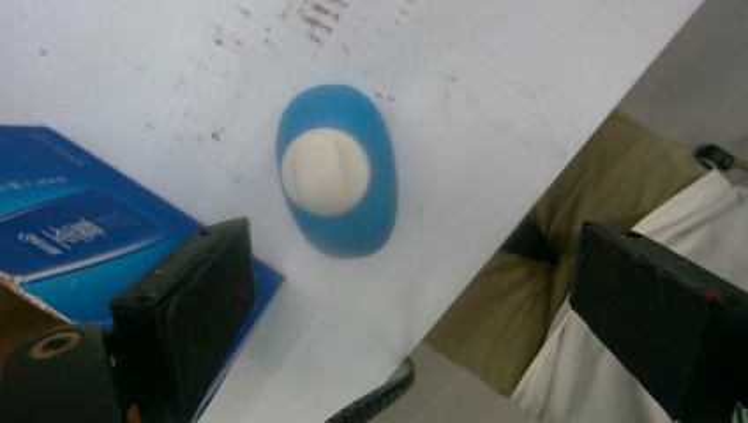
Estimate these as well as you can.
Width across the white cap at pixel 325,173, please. 0.031 m
